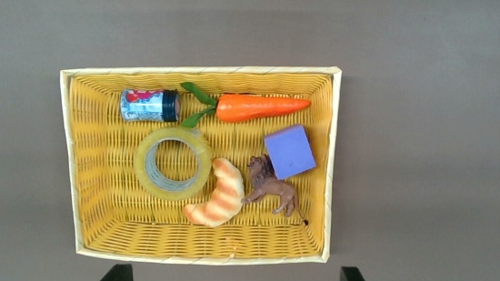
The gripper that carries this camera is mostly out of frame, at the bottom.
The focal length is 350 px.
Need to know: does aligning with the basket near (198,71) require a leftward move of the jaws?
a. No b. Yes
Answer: b. Yes
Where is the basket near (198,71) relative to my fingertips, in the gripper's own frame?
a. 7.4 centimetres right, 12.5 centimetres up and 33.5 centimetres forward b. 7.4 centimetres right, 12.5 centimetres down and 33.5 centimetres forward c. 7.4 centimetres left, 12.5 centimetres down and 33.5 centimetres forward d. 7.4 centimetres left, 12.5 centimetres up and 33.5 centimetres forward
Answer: d. 7.4 centimetres left, 12.5 centimetres up and 33.5 centimetres forward
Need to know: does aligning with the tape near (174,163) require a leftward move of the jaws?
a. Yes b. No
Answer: a. Yes
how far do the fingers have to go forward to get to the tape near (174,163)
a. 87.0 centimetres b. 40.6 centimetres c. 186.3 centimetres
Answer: b. 40.6 centimetres
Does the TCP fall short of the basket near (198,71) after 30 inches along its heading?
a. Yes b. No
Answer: b. No
